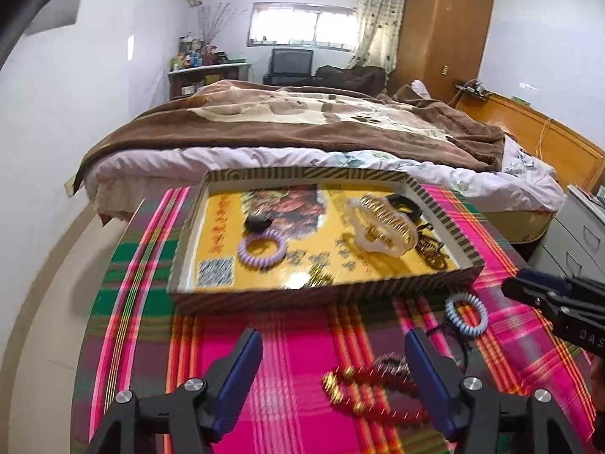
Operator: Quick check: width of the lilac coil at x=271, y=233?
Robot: 0.053 meters
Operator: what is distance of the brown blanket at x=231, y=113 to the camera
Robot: 0.776 meters
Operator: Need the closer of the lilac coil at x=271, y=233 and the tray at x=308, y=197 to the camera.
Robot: the lilac coil
